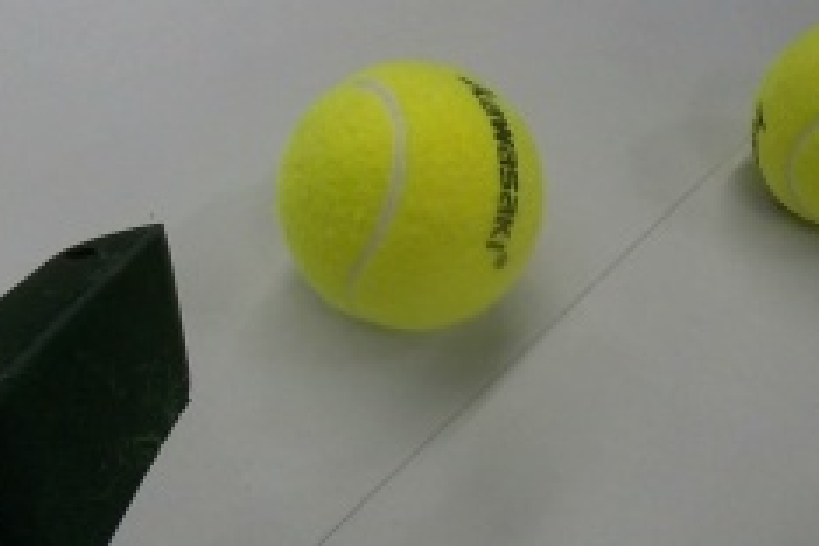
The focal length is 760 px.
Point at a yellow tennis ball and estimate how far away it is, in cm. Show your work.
Position in the image: (411, 173)
Edge pixels: (409, 61), (409, 327)
Apparent size = 327 - 61 = 266 px
True size ≈ 6.2 cm
Distance from the camera = focal length × true size / apparent size = 760 × 6.2 / 266 = 17.7 cm
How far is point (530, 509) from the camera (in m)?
0.185
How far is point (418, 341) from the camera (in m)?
0.208
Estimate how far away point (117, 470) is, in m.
0.081
